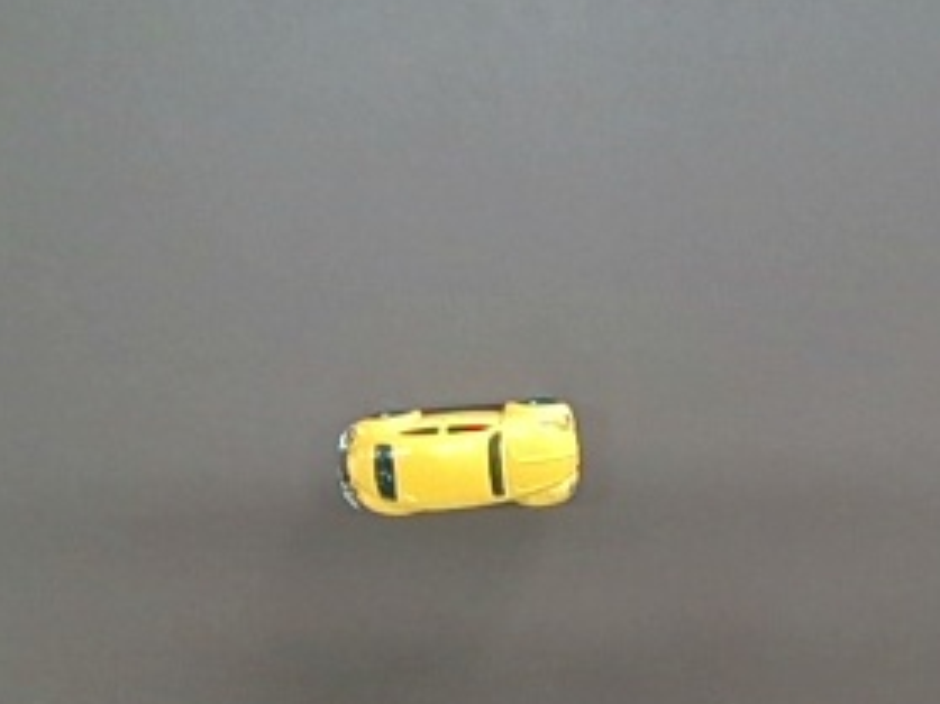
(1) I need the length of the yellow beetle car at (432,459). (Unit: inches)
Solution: Around 4.2 inches
